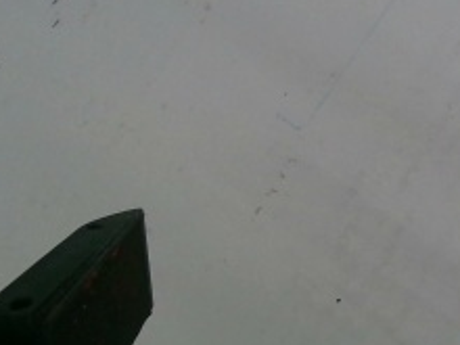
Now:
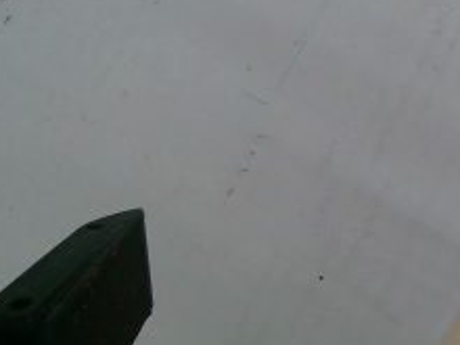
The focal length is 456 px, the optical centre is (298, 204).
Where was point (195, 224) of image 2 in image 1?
[222, 238]
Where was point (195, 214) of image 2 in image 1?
[222, 228]
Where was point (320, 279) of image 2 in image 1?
[338, 301]
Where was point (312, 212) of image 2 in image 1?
[335, 237]
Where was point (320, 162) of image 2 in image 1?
[347, 190]
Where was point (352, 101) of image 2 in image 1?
[382, 135]
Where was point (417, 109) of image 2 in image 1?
[442, 149]
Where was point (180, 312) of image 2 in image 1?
[200, 321]
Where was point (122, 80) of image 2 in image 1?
[162, 93]
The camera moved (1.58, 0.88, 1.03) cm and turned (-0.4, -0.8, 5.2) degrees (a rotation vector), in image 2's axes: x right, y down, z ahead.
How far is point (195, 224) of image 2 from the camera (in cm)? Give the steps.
Same point in image 1: (222, 238)
Lens distortion: small
Corrected for the turn = (222, 238) rotated by (0.4, 0.8, -5.2) degrees = (232, 241)
Disparity in x = 232 - 195 = 37 px
Pixels from centre = 232 - 298 = -66 px
Depth = (focal length · move right - pixels from centre · move ahead) / disparity = (456 · 1.58 - (-66) · 1.03) / 37 = (720.48 - (-67.98)) / 37 = 788.46 / 37 = 21.3 cm
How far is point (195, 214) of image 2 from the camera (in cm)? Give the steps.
Same point in image 1: (222, 228)
Lens distortion: small
Corrected for the turn = (222, 228) rotated by (0.4, 0.8, -5.2) degrees = (231, 231)
Disparity in x = 231 - 195 = 36 px
Pixels from centre = 231 - 298 = -67 px
Depth = (focal length · move right - pixels from centre · move ahead) / disparity = (456 · 1.58 - (-67) · 1.03) / 36 = (720.48 - (-69.01)) / 36 = 789.49 / 36 = 21.9 cm
